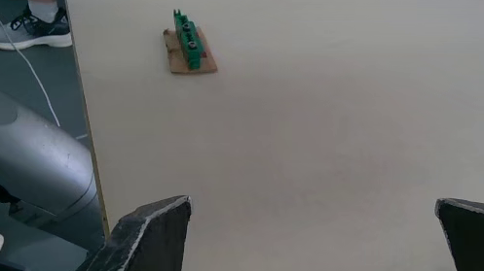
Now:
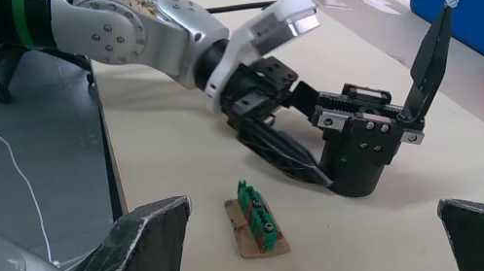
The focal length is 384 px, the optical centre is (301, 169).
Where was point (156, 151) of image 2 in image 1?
out of view
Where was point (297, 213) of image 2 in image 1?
[232, 43]
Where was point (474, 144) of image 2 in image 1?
out of view
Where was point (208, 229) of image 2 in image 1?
[146, 53]
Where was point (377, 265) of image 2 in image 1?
[297, 85]
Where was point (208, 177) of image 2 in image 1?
[153, 13]
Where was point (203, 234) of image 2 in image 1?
[140, 56]
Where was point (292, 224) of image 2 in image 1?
[225, 52]
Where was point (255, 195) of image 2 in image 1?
[188, 22]
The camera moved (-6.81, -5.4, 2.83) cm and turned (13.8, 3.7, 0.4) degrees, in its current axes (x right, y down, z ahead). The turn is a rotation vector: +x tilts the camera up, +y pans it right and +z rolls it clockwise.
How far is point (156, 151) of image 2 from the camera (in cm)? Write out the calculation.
In image 1: out of view, so can't triangulate
Depth ~ 28.1 cm
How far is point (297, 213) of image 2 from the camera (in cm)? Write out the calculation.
In image 1: (232, 43)
Lens distortion: small
Without the rotation = (232, 43) rotated by (-13.8, -3.7, -0.4) degrees = (209, 139)
Shift in x = 209 - 297 = -88 px
Pixels from centre = 209 - 301 = -92 px
Depth = (focal length * move right - pixels from centre * move ahead) / shift = (384 * (-6.81) - (-92) * 2.83) / (-88) = (-2615.04 - (-260.36)) / (-88) = -2354.68 / (-88) = 26.8 cm
